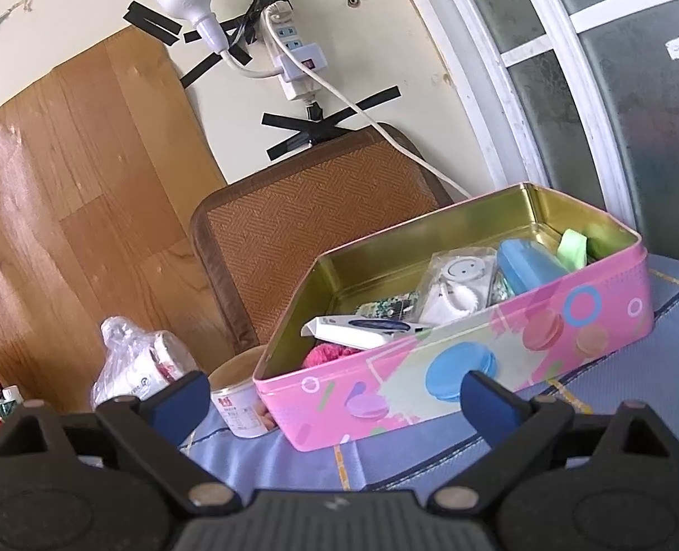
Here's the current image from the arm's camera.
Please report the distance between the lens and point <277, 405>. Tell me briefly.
The z-distance from the camera to point <277, 405> is 28.8 cm.
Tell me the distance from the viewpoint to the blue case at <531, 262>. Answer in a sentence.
The distance from the camera to the blue case at <531, 262> is 32.1 cm.
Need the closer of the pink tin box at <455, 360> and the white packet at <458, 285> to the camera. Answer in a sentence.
Between the pink tin box at <455, 360> and the white packet at <458, 285>, the lens is nearest to the pink tin box.
